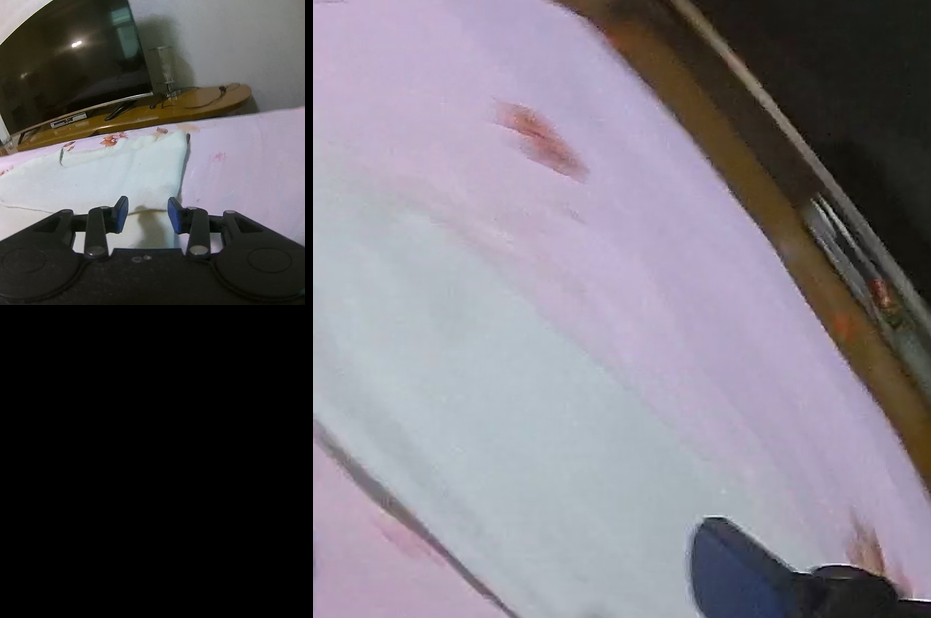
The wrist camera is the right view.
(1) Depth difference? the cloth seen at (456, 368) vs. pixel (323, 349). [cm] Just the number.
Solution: 3.2
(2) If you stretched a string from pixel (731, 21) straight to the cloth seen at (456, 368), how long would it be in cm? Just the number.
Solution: 83.8
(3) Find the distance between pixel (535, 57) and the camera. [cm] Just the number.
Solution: 39.6
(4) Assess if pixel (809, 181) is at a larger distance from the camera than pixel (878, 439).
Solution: yes
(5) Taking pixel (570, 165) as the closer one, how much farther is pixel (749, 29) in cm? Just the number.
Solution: 59.1
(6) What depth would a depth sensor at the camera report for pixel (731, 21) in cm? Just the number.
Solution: 94.1
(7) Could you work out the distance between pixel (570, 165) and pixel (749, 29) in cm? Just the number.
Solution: 67.4
